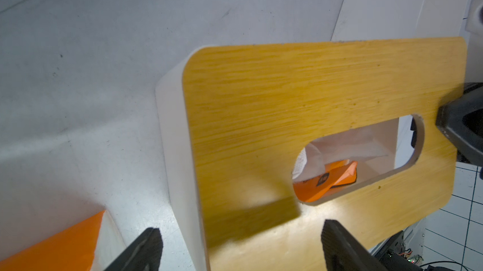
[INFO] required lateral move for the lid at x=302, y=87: right
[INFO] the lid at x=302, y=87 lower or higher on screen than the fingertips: higher
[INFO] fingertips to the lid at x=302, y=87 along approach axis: 2.3 cm
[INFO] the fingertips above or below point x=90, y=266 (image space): above
